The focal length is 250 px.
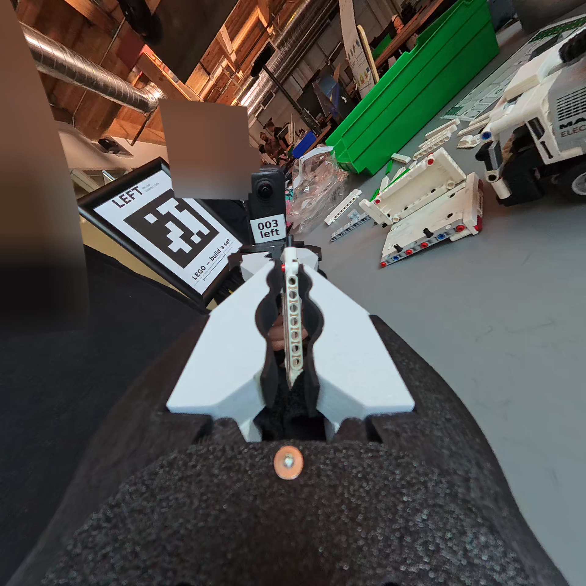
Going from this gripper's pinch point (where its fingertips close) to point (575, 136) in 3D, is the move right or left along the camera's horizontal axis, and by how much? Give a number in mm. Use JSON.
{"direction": "right", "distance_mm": 154}

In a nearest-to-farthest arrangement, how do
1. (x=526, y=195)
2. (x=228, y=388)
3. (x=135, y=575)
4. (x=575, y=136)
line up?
(x=135, y=575)
(x=228, y=388)
(x=575, y=136)
(x=526, y=195)

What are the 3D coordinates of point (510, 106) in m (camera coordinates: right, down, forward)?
(0.133, -0.114, 0.150)

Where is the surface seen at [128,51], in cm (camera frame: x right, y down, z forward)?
(-199.1, -291.5, 296.7)

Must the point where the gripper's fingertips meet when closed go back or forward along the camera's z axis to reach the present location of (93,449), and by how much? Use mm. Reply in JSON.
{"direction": "back", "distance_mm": 97}

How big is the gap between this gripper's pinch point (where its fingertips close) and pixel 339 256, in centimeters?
24.7

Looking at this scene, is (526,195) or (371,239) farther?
(371,239)

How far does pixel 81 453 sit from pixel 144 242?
1.439 feet

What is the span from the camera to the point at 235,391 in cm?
6.7

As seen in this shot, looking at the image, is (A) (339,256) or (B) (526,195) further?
(A) (339,256)

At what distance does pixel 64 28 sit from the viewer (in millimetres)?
2684

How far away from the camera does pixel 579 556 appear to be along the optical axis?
0.275 ft

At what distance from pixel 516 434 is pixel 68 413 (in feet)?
0.95

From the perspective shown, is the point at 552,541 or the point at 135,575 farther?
the point at 552,541

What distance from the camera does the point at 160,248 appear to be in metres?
0.54

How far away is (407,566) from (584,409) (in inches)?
4.91

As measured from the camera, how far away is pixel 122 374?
233 millimetres

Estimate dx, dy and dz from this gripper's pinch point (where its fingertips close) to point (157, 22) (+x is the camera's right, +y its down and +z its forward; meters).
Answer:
(-1.595, -3.178, 2.753)

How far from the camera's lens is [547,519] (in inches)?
3.67

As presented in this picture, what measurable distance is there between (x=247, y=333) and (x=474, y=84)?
0.58m

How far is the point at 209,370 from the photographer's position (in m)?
0.07

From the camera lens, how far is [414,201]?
0.28 m

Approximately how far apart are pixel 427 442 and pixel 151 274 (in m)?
2.33

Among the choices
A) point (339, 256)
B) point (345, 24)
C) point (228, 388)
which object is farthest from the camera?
point (345, 24)

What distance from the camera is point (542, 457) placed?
0.341ft

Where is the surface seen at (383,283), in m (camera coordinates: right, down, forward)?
(0.095, -0.010, 0.259)

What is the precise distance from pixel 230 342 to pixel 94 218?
0.56 meters
